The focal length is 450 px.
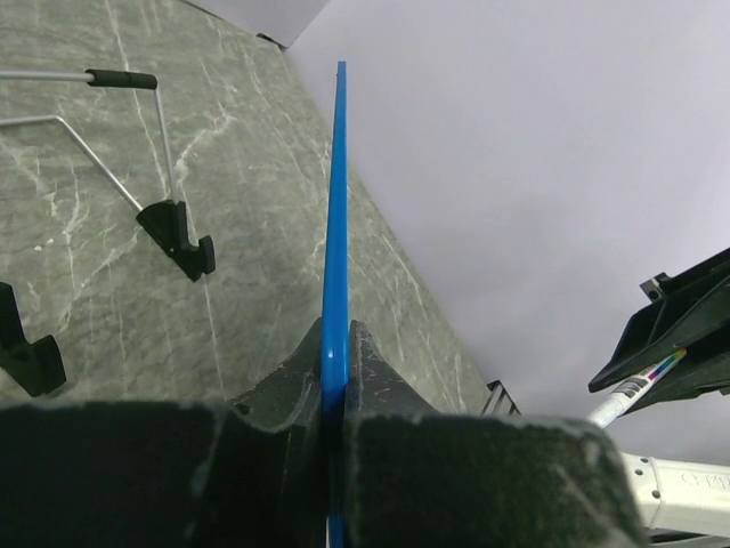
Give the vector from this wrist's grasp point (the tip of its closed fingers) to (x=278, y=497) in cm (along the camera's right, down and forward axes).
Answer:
(-0.5, 1.1, -9.1)

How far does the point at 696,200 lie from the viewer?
0.590m

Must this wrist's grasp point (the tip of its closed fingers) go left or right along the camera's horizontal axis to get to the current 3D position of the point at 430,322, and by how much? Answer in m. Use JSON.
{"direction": "right", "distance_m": 0.109}

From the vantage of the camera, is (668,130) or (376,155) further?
(376,155)

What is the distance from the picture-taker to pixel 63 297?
0.292 m

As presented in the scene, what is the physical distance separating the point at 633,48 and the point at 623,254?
0.277 metres

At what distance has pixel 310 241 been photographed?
0.549m

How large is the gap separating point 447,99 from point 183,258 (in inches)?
20.41

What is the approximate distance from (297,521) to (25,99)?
1.360 feet

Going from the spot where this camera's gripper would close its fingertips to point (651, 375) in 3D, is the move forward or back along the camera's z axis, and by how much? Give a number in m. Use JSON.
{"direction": "forward", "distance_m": 0.084}

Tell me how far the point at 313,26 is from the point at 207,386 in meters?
0.699

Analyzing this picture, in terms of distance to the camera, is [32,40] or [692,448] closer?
[32,40]

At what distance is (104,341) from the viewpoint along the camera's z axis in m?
0.298

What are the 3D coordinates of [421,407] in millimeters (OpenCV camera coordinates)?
(10, 23, 80)

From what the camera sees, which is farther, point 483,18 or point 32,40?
point 483,18

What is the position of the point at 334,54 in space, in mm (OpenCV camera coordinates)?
(-51, -392, 783)

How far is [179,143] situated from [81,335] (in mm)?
243

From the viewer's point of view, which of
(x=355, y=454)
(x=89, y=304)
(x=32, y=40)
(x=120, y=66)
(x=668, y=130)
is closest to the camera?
(x=355, y=454)

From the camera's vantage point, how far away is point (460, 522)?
0.030 meters

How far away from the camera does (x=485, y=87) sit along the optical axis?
68.3cm

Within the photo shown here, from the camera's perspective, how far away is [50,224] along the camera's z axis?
0.311m

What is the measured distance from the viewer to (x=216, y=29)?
2.100 ft

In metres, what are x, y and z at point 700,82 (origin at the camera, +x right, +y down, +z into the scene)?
(0.432, -0.248, 0.566)

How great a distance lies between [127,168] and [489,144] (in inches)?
20.48

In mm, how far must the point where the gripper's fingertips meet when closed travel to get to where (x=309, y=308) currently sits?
336

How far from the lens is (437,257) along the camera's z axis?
2.511 ft

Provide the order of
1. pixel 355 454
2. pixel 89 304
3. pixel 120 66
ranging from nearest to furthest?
pixel 355 454
pixel 89 304
pixel 120 66
